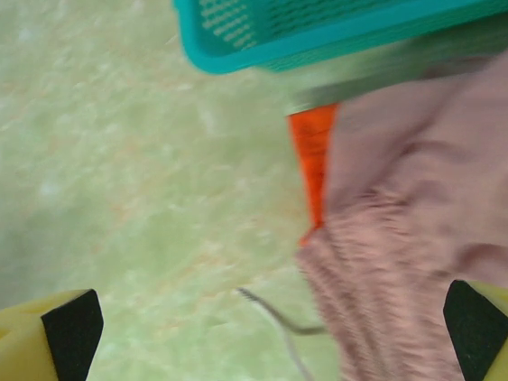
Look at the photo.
> Are the jaws nearer the cloth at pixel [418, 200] or the basket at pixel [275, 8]?
1. the basket 2. the cloth
2
